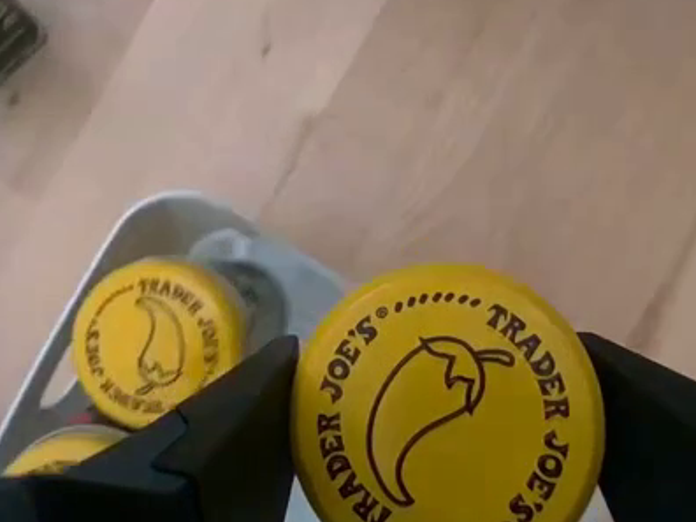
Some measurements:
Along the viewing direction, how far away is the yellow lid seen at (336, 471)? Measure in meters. 0.082 m
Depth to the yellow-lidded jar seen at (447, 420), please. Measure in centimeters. 8.1 cm
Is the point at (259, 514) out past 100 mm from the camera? No
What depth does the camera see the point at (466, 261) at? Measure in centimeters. 27.4 cm
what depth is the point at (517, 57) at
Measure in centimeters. 27.2 cm
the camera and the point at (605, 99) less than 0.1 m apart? No
